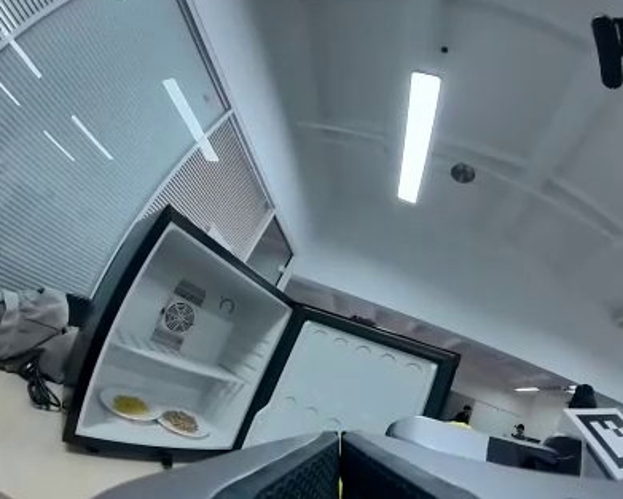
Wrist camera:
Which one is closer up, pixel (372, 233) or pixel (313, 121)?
pixel (313, 121)

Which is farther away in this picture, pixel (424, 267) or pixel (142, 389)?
pixel (424, 267)

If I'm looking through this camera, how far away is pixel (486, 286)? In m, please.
2.68

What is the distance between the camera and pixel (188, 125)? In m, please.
1.46

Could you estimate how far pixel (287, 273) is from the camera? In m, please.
3.22

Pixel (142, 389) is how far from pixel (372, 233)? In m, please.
3.23

